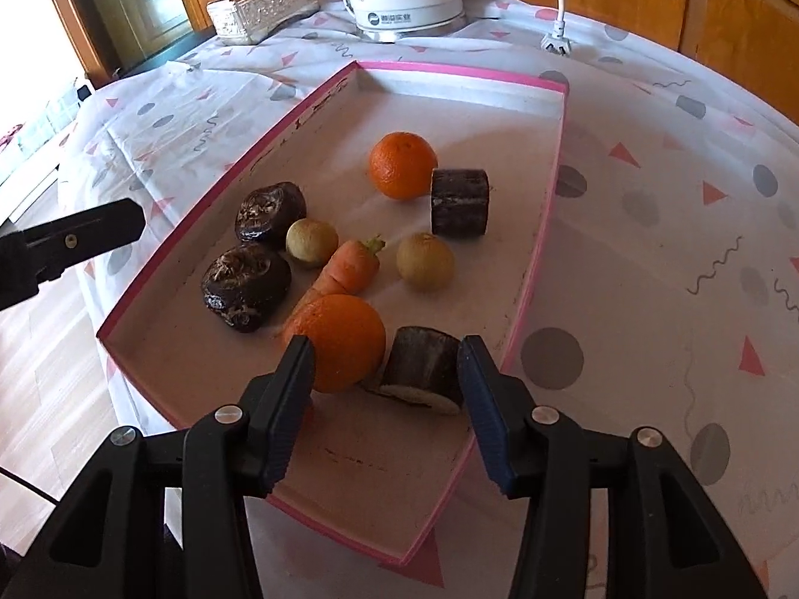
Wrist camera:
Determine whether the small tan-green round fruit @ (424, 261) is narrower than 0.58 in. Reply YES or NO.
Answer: NO
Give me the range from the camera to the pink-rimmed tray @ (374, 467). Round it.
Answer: 0.13 m
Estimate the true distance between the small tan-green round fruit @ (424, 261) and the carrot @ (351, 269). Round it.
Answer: 0.03 m
